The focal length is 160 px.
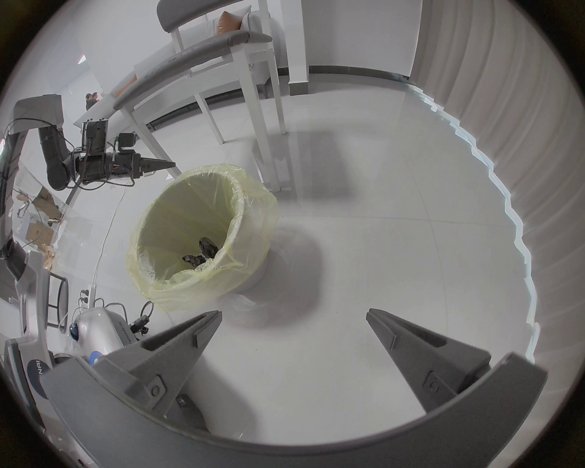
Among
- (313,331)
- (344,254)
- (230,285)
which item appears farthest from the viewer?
(344,254)

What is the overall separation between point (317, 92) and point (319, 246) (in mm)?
1178

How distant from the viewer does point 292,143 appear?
0.644m

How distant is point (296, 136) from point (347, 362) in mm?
849

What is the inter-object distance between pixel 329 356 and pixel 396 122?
1.123 meters

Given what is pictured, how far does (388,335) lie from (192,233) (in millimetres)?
389

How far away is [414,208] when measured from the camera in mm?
449

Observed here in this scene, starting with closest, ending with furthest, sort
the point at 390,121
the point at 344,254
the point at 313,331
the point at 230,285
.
1. the point at 230,285
2. the point at 313,331
3. the point at 344,254
4. the point at 390,121

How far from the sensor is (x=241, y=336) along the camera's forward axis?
35.1 cm

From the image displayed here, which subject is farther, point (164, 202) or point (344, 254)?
point (344, 254)

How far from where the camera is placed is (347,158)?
1.866ft

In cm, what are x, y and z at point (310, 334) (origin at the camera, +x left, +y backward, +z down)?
(-4.4, -34.1, 24.1)

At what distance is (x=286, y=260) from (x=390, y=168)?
525mm

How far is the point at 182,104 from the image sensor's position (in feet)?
2.910

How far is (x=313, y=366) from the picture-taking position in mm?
305

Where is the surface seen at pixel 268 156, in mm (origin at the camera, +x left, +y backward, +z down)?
(62, -399, -209)

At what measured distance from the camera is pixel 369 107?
0.768 metres

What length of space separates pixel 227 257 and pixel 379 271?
1.234 feet

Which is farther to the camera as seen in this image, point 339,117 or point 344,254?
point 339,117

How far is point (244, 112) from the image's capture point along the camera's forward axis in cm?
86.9

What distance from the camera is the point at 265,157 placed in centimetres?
39.9

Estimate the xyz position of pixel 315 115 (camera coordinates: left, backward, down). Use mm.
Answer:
(-129, -746, -656)
